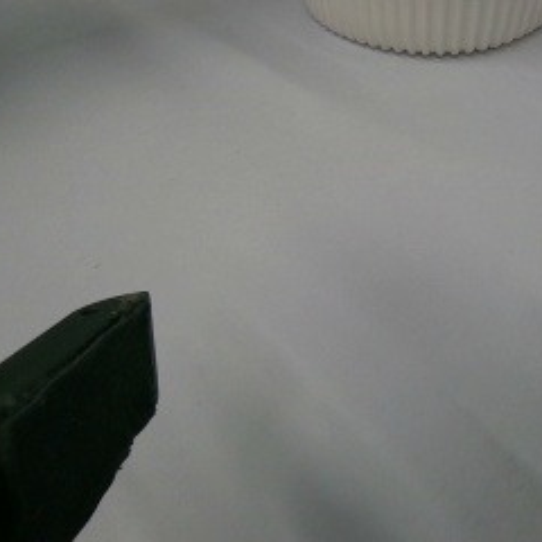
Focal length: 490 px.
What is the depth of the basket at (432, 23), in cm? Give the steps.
Real span ≈ 10.7 cm
Edge pixels: (328, 28), (538, 28)
Apparent span = 538 − 328 = 210 px
Distance = focal length × real span ÷ apparent span = 490 × 10.7 ÷ 210 = 25.0 cm
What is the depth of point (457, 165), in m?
0.191
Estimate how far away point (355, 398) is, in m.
0.134
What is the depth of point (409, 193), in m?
0.184
